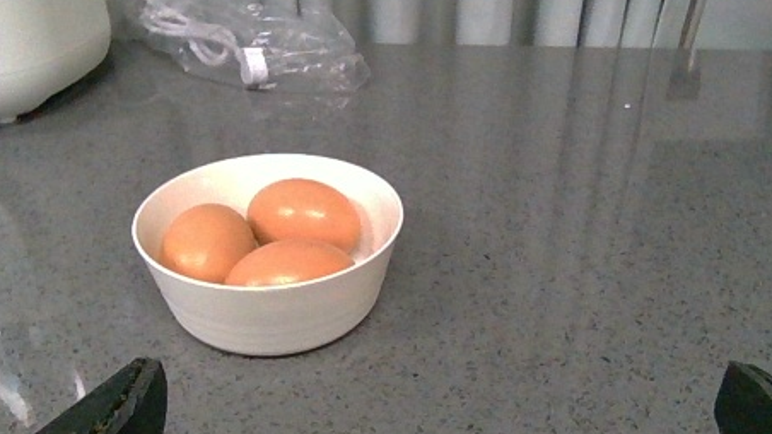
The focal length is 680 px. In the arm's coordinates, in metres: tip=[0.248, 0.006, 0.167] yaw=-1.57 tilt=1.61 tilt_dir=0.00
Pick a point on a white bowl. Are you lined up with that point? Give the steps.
White bowl: at (269, 322)
Where the gripper would land if lowered vertically: below the image
Gap right in the image: about -0.052 m
Gap up in the image: about 0.144 m
Image right, in the arm's axes = (cos(yaw), sin(yaw)) = (cos(-1.57), sin(-1.57)) = (0.001, -1.000)
Image up, in the arm's axes = (-sin(yaw), cos(yaw)) = (1.000, 0.001)
Move = gap right * image right + gap up * image up = -0.052 * (0.001, -1.000) + 0.144 * (1.000, 0.001) = (0.144, 0.052) m
Target = tip + move = (0.248, 0.006) + (0.144, 0.052) = (0.392, 0.058) m
Length of the move = sqrt(0.144^2 + 0.052^2) = 0.153 m
Lined up (within 0.02 m)? 0.153 >= 0.02, so no
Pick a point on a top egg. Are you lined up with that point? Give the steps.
Top egg: at (296, 207)
Where the gripper would land if lowered vertically: below the image
Gap right in the image: about -0.048 m
Gap up in the image: about 0.218 m
Image right, in the arm's axes = (cos(yaw), sin(yaw)) = (cos(-1.57), sin(-1.57)) = (0.001, -1.000)
Image up, in the arm's axes = (-sin(yaw), cos(yaw)) = (1.000, 0.001)
Move = gap right * image right + gap up * image up = -0.048 * (0.001, -1.000) + 0.218 * (1.000, 0.001) = (0.218, 0.048) m
Target = tip + move = (0.248, 0.006) + (0.218, 0.048) = (0.466, 0.054) m
Length of the move = sqrt(0.218^2 + 0.048^2) = 0.223 m
Lined up (within 0.02 m)? 0.223 >= 0.02, so no
